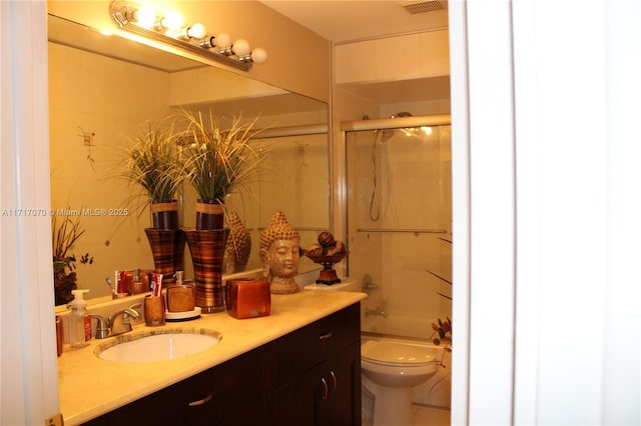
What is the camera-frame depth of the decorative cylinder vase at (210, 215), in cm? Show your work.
Opposite edges: (210, 202), (210, 230)
Physical size across the view ~ 11.0 cm
Size in pixels = 230 - 202 = 28 px
Focal length ~ 510 px
Depth = focal length * physical size / size in pixels = 510 * 11.0 / 28 = 200.4 cm
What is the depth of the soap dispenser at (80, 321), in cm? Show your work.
Opposite edges: (79, 289), (79, 346)
Physical size across the view ~ 18.1 cm
Size in pixels = 346 - 289 = 57 px
Depth = focal length * physical size / size in pixels = 510 * 18.1 / 57 = 161.9 cm
